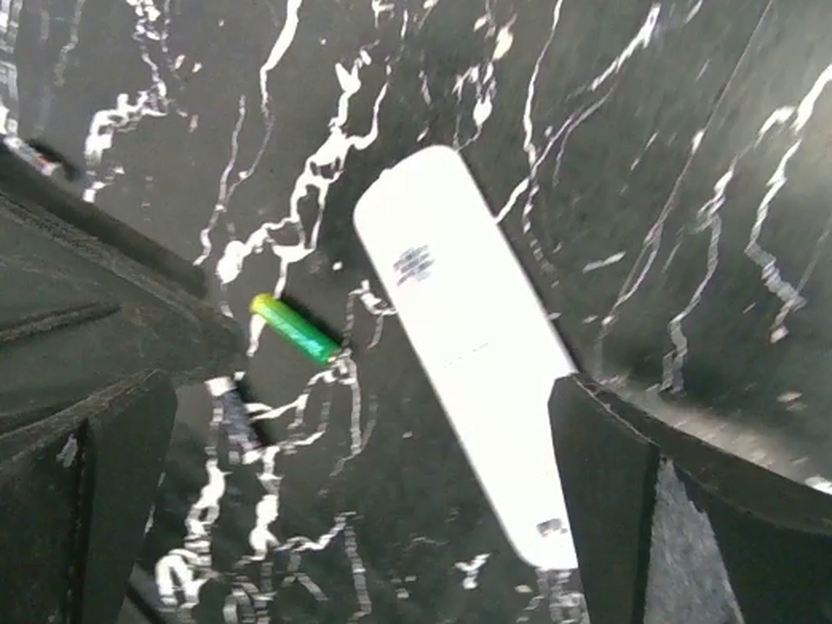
Can you tell how far the green battery at (281, 318) is from the camera, in millimeters? -> 278
Must the jaws be moved left so they line up with the green battery at (281, 318)? Return a boolean. -> true
